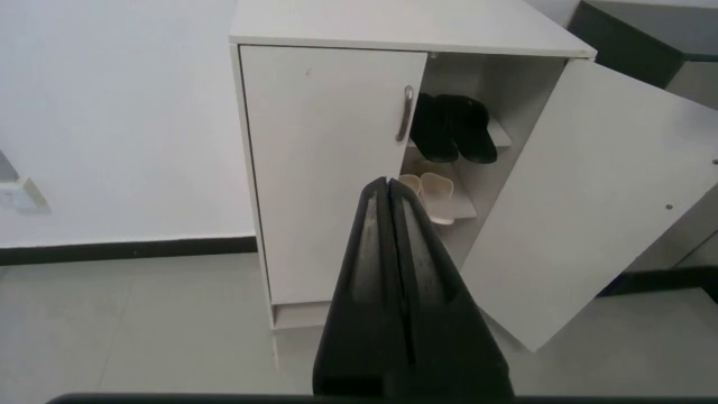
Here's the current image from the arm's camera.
**Can you tell how far the spot at pixel 567,186 is from the camera?**
Roughly 0.660 metres

**Which sits closer to the camera, the spot at pixel 512,209 or the spot at pixel 166,205, in this frame?**
The spot at pixel 512,209

**Please give distance of the spot at pixel 374,40 from the spot at pixel 131,17.**
Roughly 0.506 metres

**Give me the range from the camera to the spot at pixel 374,40.**
Roughly 0.482 metres

**Is the spot at pixel 578,31 further back in the scene than the spot at pixel 554,154? Answer yes or no.**
Yes

**Report the depth value at the spot at pixel 131,17.**
Roughly 0.681 metres

